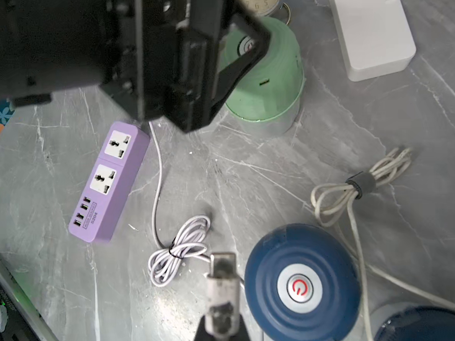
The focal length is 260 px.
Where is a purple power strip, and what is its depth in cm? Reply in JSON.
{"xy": [99, 209], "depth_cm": 34.7}
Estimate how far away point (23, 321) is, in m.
0.363
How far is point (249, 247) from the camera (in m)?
0.305
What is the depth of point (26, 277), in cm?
39.2
